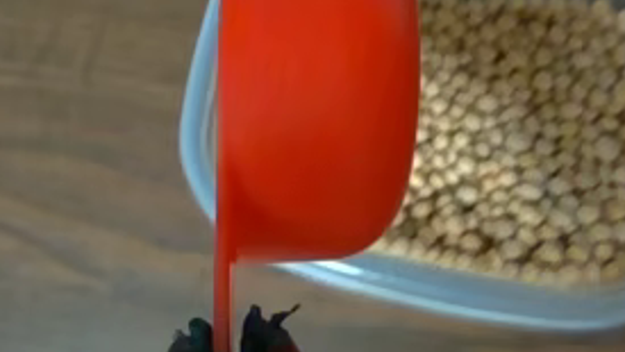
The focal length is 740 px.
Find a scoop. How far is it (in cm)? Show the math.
Location: (317, 12)
Endpoints: (216, 137), (413, 139)
Span in the image = √((413 − 216)² + (139 − 137)²) = 197 px
Real span ≈ 2.7 cm
Distance from the camera = focal length × real span / span in the image = 740 × 2.7 / 197 = 10.1 cm
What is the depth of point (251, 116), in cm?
9.3
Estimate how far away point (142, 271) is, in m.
0.298
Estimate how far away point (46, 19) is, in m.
0.330
